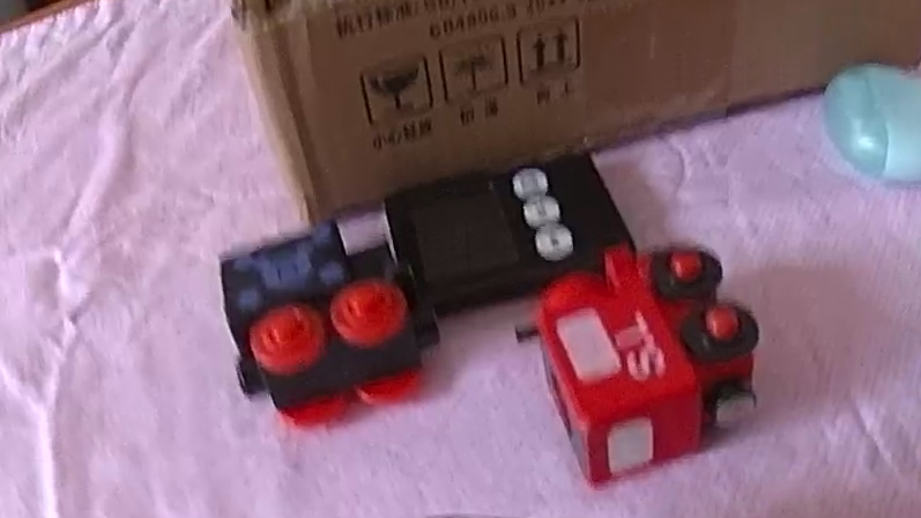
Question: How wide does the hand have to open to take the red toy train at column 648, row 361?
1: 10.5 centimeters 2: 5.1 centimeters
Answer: 2

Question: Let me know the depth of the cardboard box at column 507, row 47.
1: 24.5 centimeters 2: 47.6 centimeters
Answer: 1

